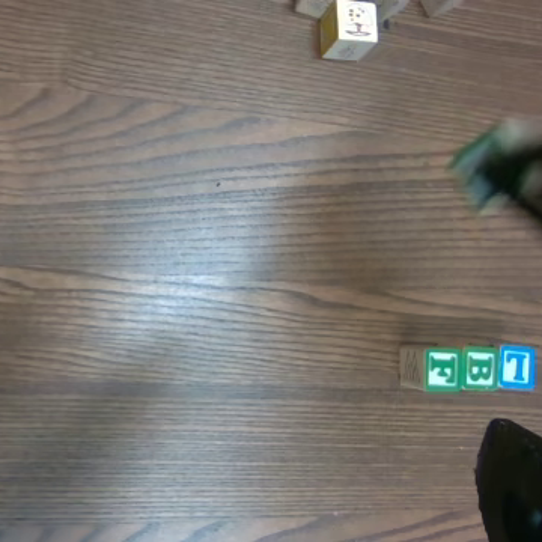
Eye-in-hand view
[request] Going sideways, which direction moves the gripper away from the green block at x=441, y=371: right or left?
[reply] left
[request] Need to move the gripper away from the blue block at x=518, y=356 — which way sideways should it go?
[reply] left
